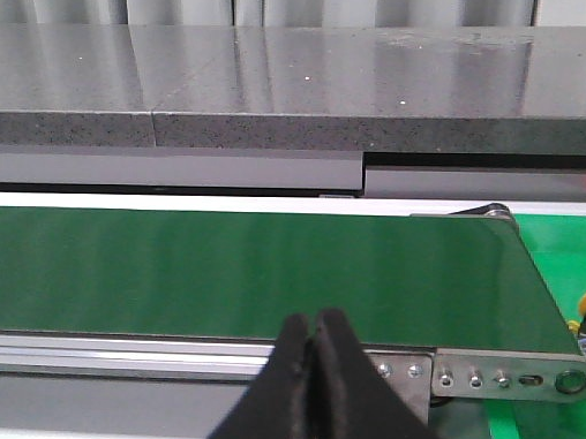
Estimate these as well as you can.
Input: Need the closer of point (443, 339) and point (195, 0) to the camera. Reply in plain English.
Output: Pretty sure it's point (443, 339).
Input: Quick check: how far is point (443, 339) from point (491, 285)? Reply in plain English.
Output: That's roughly 66 millimeters.
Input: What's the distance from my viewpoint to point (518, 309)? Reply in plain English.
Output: It's 322 millimeters away.
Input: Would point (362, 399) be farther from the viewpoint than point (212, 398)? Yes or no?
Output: No.
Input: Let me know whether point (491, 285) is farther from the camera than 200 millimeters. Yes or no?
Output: Yes.
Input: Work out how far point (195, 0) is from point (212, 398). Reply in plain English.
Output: Straight line: 960 millimeters.
